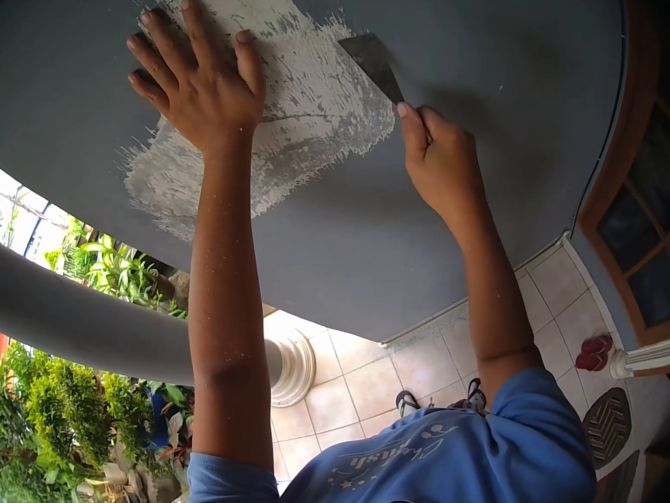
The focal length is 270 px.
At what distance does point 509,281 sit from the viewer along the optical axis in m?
0.256

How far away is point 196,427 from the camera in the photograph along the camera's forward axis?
0.635 ft

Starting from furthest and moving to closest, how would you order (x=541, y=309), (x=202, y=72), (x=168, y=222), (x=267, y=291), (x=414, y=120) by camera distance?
(x=541, y=309), (x=267, y=291), (x=168, y=222), (x=414, y=120), (x=202, y=72)

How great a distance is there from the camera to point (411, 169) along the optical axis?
23.3 cm

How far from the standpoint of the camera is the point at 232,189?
22.7 centimetres

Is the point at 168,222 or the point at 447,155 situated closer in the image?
the point at 447,155

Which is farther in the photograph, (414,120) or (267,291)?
(267,291)

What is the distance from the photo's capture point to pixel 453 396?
0.998 m

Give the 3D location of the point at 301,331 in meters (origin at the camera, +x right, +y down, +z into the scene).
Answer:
(-0.214, 0.515, 1.660)

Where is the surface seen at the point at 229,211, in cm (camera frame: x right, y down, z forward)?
(-9.6, -3.7, 22.7)

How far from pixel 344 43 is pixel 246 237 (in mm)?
210

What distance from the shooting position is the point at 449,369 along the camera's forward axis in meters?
1.179

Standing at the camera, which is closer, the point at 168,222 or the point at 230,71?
the point at 230,71

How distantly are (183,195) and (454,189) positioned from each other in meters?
0.314

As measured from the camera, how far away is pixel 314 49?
21.0 centimetres

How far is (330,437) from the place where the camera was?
1.235m

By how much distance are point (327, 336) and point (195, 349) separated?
142.6 centimetres

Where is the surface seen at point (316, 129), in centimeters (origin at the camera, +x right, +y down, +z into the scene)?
(-2.0, -14.5, 29.3)

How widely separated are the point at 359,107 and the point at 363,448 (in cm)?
42.0

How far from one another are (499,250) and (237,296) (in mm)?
269

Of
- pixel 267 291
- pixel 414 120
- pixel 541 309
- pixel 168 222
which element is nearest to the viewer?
pixel 414 120

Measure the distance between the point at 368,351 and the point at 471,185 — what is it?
1355 mm

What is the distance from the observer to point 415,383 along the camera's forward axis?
1.228 meters
